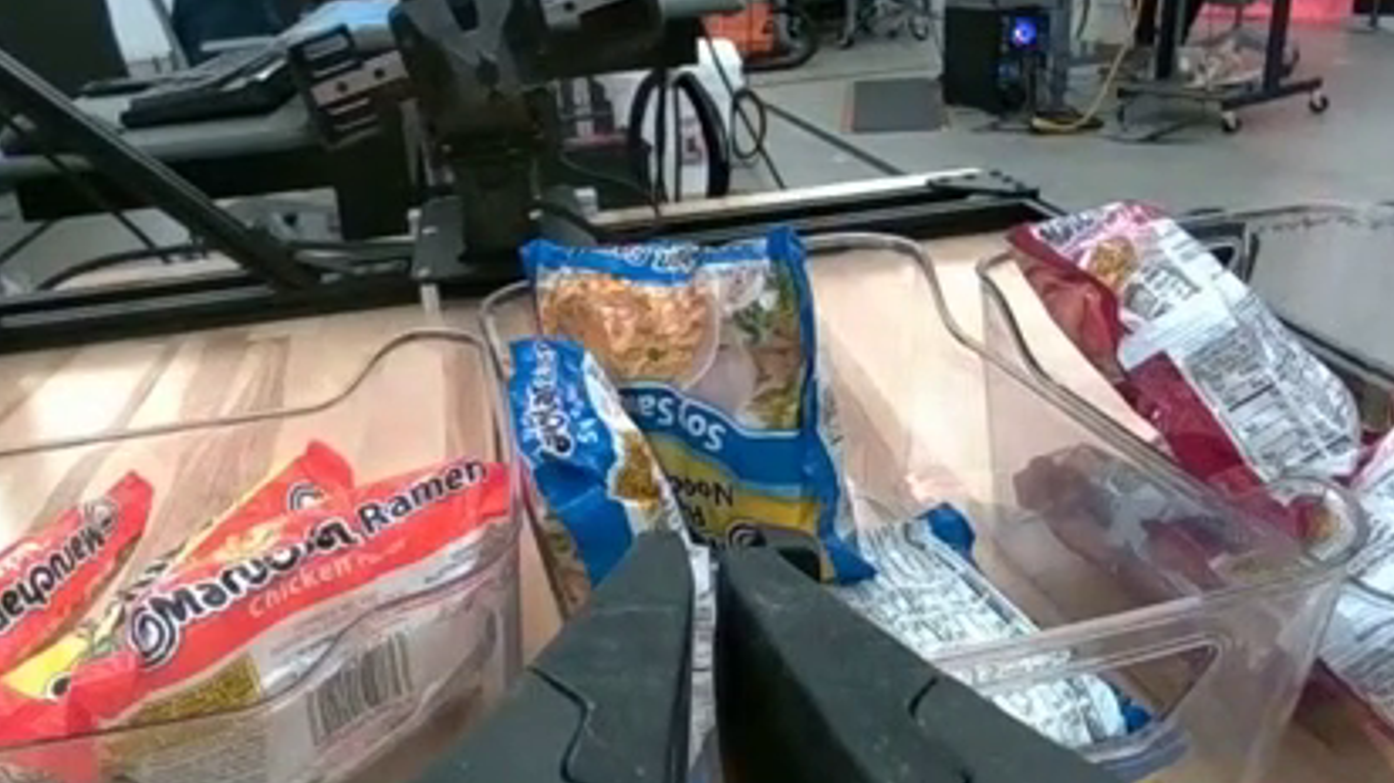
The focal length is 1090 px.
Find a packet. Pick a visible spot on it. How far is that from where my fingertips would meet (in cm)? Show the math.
Where the fingertips would meet: at (708, 581), depth ≈ 10.9 cm
Packet: at (1247, 406), depth ≈ 28.3 cm
Forward = object depth - fingertip depth = 28.3 - 10.9 = 17.4 cm
Right of the fingertips ≈ 15.9 cm
Down from the fingertips ≈ -1.6 cm
Distance = sqrt(forward^2 + right^2 + down^2) = sqrt(17.4^2 + 15.9^2 + (-1.6)^2) = 23.6 cm
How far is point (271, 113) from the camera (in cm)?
157.5
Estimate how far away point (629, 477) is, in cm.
27.6
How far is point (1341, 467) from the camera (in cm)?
28.5
